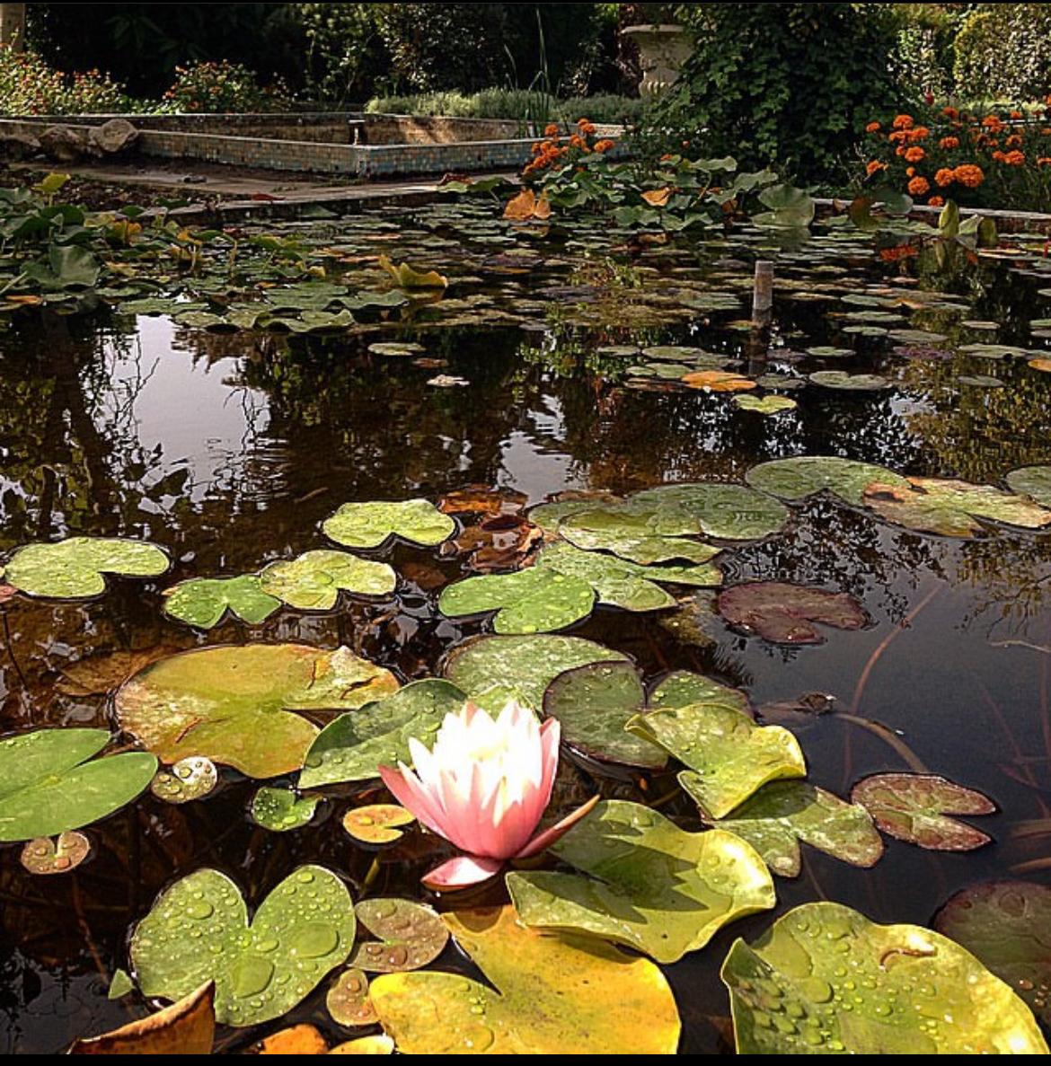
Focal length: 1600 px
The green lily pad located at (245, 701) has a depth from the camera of 111 centimeters.
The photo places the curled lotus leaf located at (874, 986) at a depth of 86 centimeters.
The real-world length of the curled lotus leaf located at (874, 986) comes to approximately 17 centimeters.
